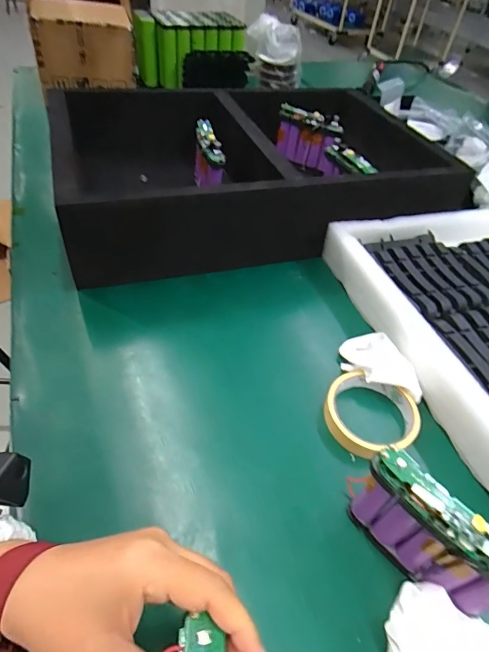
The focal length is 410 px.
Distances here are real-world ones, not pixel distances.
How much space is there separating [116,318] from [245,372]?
0.162 metres

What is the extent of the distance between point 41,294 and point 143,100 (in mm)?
362

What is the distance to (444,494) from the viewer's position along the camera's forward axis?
26.3cm

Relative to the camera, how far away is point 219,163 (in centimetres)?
57.1

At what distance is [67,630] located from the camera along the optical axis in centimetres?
19.4

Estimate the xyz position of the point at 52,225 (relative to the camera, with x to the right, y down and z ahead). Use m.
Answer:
(-0.274, -0.144, 0.581)

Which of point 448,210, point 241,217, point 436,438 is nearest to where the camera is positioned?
point 436,438

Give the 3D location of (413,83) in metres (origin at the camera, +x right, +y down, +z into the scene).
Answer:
(0.549, -0.790, 1.324)

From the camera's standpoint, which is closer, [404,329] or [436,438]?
[436,438]

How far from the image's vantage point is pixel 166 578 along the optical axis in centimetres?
20.3

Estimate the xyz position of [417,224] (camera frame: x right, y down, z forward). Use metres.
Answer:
(0.244, -0.143, 0.575)

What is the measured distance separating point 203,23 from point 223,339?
878 millimetres

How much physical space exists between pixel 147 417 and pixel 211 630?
20.6 centimetres

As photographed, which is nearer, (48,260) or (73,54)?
(48,260)

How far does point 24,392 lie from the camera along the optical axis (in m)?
0.394

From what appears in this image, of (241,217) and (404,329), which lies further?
(241,217)

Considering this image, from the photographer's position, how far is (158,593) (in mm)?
201

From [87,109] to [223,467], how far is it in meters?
0.570

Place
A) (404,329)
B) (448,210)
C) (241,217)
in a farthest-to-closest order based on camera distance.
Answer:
(448,210)
(241,217)
(404,329)

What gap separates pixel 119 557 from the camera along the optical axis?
0.684 ft

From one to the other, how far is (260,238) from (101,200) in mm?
207

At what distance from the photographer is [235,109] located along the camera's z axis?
2.172 ft

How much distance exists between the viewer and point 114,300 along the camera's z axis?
19.17 inches
